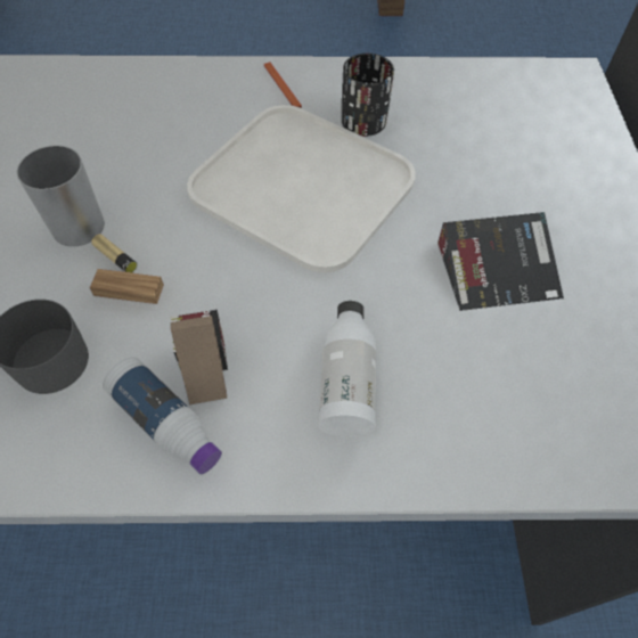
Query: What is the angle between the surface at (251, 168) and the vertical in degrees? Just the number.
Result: 90
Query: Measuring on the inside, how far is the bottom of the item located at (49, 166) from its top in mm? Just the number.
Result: 94
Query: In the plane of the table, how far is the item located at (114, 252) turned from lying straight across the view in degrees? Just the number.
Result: 41
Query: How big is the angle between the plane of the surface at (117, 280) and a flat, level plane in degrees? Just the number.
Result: 0
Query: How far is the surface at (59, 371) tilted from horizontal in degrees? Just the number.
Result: 88
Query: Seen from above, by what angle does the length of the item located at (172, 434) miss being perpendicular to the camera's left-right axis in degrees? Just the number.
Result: 48
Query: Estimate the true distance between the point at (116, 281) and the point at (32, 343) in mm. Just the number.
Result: 114
